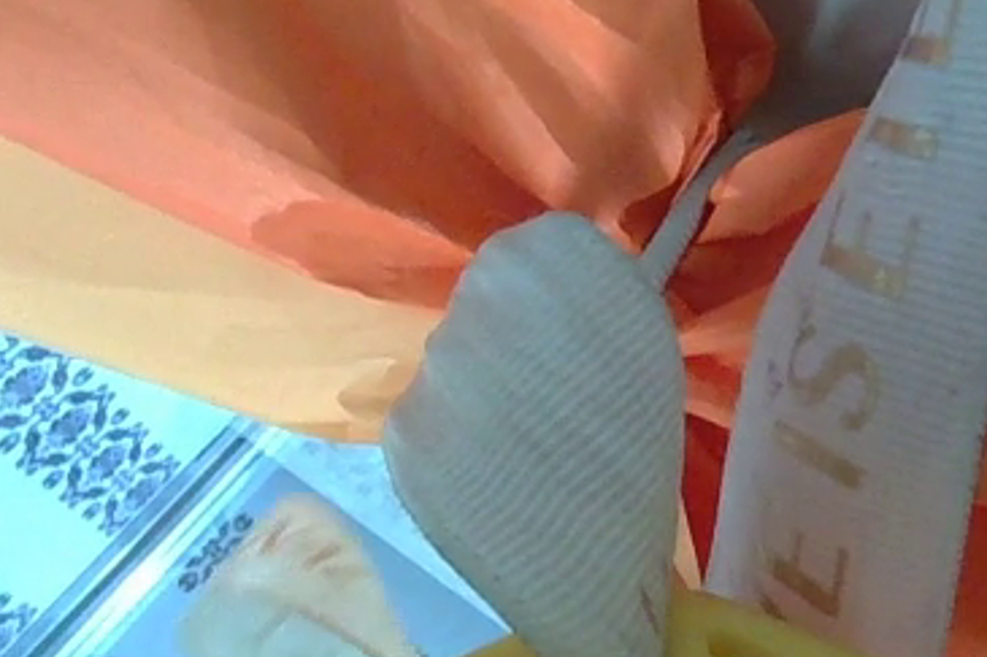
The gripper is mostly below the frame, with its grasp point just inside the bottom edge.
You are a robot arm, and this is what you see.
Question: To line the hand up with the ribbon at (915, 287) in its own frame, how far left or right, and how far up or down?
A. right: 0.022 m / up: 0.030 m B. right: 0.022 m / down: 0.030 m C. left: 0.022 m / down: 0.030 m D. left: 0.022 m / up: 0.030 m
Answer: A. right: 0.022 m / up: 0.030 m

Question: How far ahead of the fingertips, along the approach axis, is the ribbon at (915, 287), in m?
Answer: 0.011 m

